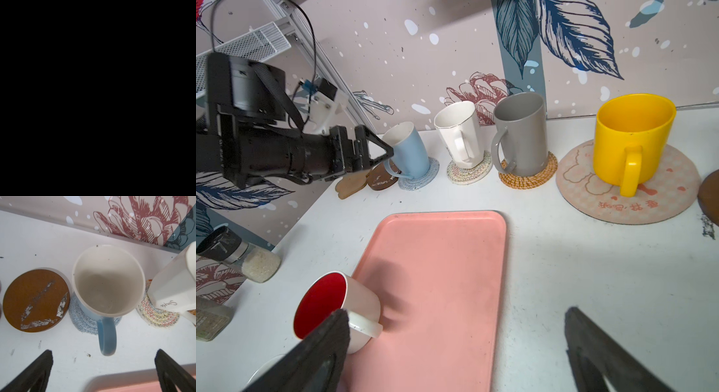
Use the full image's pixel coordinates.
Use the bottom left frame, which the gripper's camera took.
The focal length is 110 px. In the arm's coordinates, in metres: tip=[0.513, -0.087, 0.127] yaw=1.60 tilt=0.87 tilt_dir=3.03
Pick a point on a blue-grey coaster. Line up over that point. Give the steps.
Blue-grey coaster: at (82, 321)
Going straight down, the gripper lands at: (91, 347)
Error right in the picture ≈ -0.018 m
Error up in the picture ≈ 0.042 m
Picture right, in the arm's axes = (cos(yaw), sin(yaw)) = (cos(1.60), sin(1.60)) = (-0.029, 1.000)
Picture up, in the arm's axes = (-sin(yaw), cos(yaw)) = (-1.000, -0.029)
Move = error right × picture right + error up × picture up = -0.018 × (-0.029, 1.000) + 0.042 × (-1.000, -0.029) = (-0.041, -0.019) m
Target = tip + move = (0.513, -0.087) + (-0.041, -0.019) = (0.472, -0.106) m
Distance to move = √((-0.041)² + (-0.019)²) = 0.045 m
Already lined up (within 0.02 m)? 0.045 ≥ 0.02, so no
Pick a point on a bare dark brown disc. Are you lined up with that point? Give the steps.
Bare dark brown disc: at (36, 300)
Going straight down, the gripper lands at: (91, 347)
Error right in the picture ≈ -0.101 m
Error up in the picture ≈ 0.072 m
Picture right, in the arm's axes = (cos(yaw), sin(yaw)) = (cos(1.60), sin(1.60)) = (-0.029, 1.000)
Picture up, in the arm's axes = (-sin(yaw), cos(yaw)) = (-1.000, -0.029)
Move = error right × picture right + error up × picture up = -0.101 × (-0.029, 1.000) + 0.072 × (-1.000, -0.029) = (-0.069, -0.103) m
Target = tip + move = (0.513, -0.087) + (-0.069, -0.103) = (0.444, -0.190) m
Distance to move = √((-0.069)² + (-0.103)²) = 0.124 m
Lined up (within 0.02 m)? 0.124 ≥ 0.02, so no
